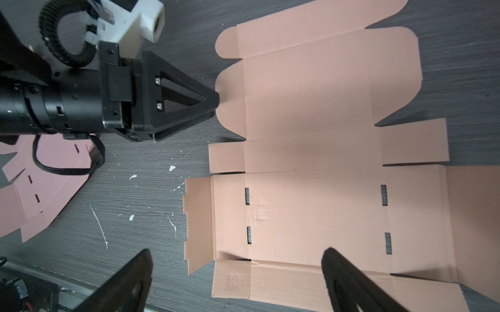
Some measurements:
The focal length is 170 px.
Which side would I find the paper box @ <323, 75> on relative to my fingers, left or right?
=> right
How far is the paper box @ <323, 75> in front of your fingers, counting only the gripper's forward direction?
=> ~155 millimeters
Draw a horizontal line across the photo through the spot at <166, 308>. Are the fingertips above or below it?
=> above
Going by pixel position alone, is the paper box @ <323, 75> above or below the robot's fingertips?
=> above
